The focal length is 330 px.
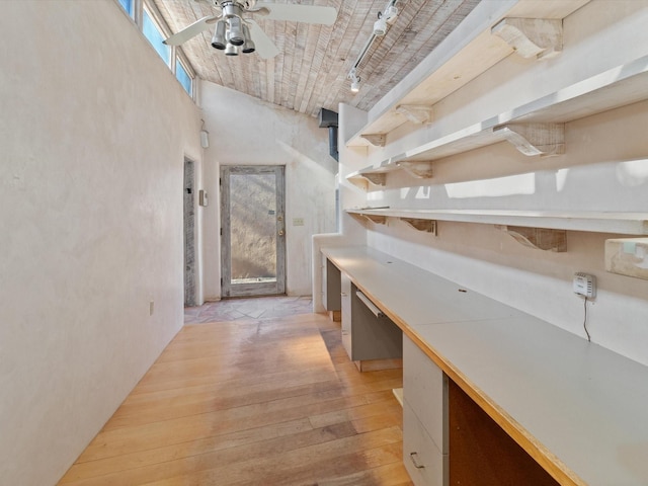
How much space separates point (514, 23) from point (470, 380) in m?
1.32

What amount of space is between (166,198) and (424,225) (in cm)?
242

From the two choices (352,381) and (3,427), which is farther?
(352,381)

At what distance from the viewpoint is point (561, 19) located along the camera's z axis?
51.2 inches

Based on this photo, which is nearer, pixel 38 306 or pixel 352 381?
pixel 38 306

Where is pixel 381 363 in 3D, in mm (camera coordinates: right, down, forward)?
(480, 1015, 2773)

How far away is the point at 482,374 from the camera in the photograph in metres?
1.03

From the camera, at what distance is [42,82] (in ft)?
4.99

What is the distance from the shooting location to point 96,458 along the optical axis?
5.92ft

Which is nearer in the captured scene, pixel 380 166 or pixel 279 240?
pixel 380 166

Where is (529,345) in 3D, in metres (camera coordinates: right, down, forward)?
(0.76, 0.38, 1.23)

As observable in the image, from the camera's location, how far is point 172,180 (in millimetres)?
3418

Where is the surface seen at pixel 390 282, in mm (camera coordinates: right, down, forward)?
(457, 276, 2279)

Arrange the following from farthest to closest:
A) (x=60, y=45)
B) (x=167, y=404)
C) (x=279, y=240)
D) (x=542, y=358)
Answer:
(x=279, y=240) > (x=167, y=404) > (x=60, y=45) > (x=542, y=358)

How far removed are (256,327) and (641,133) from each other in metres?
3.57

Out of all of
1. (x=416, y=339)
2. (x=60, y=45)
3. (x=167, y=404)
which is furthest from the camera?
(x=167, y=404)

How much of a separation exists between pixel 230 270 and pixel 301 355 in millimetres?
2519

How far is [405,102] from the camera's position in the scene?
2330mm

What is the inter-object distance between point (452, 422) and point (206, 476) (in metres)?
1.27

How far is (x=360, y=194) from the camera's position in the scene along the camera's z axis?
4.18m

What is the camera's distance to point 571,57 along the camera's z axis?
128 centimetres

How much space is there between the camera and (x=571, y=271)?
1.32 meters

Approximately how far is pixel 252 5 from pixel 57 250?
5.53 feet
